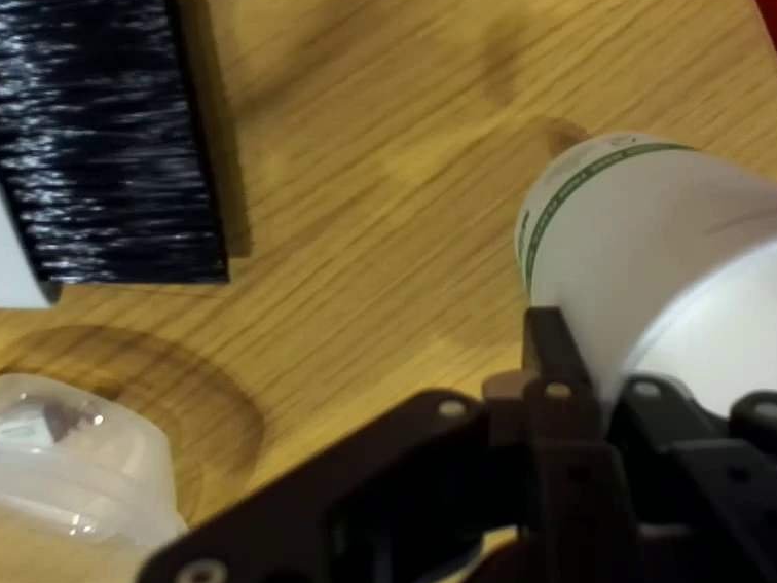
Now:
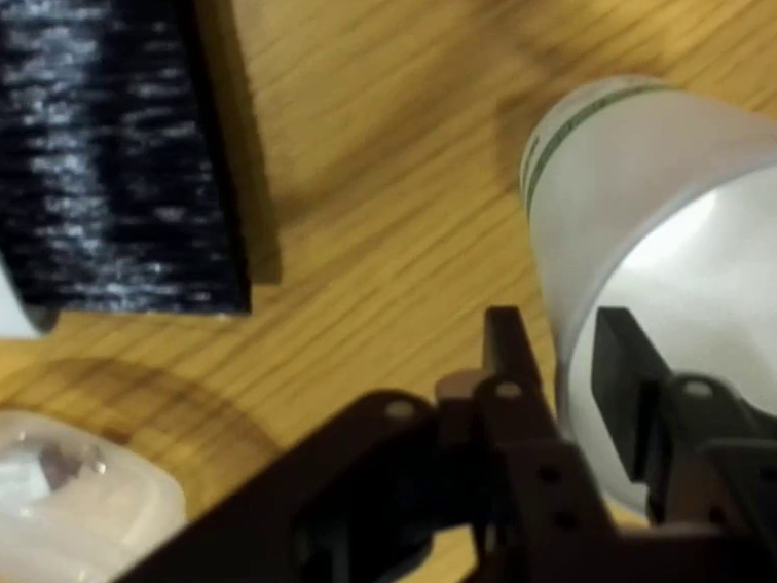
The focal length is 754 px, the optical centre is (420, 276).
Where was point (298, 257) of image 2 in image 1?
[265, 233]
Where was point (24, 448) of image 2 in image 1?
[29, 406]
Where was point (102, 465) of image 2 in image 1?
[99, 417]
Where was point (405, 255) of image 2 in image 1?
[355, 229]
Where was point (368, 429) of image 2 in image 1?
on the gripper
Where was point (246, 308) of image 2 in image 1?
[224, 278]
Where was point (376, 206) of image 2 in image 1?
[330, 189]
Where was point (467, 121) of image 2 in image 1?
[404, 118]
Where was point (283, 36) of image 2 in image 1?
[250, 50]
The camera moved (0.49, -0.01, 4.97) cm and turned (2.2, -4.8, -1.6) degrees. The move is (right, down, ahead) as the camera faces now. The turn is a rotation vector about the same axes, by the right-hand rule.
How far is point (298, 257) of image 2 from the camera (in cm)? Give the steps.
In image 1: (265, 233)
Lens distortion: small
Without the rotation = (265, 233) rotated by (-2.2, 4.8, 1.6) degrees = (331, 259)
Shift in x = 331 - 298 = 33 px
Pixels from centre = 331 - 420 = -89 px
Depth = (focal length · move right - pixels from centre · move ahead) / shift = (754 · 0.49 - (-89) · 4.97) / 33 = (369.46 - (-442.33)) / 33 = 811.79 / 33 = 24.6 cm
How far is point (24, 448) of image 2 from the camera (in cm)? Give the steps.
In image 1: (29, 406)
Lens distortion: small
Without the rotation = (29, 406) rotated by (-2.2, 4.8, 1.6) degrees = (100, 421)
Shift in x = 100 - 24 = 76 px
Pixels from centre = 100 - 420 = -320 px
Depth = (focal length · move right - pixels from centre · move ahead) / shift = (754 · 0.49 - (-320) · 4.97) / 76 = (369.46 - (-1590.4)) / 76 = 1959.86 / 76 = 25.8 cm
